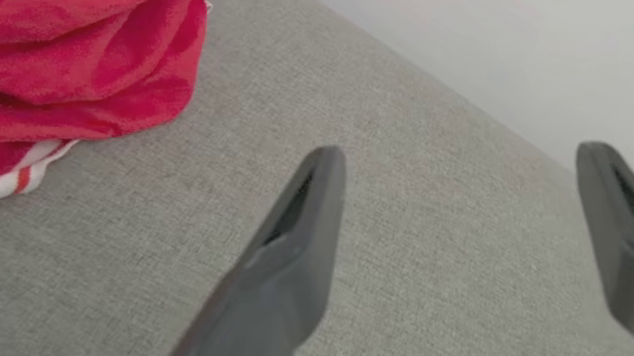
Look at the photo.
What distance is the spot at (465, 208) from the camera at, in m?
0.327 m
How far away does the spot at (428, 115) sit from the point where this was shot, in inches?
14.7 in
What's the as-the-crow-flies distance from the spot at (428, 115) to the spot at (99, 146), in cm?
19.4 cm
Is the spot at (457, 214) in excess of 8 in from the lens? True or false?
true
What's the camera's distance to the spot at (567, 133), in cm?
61.2 cm
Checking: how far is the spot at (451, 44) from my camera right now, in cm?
58.0 cm
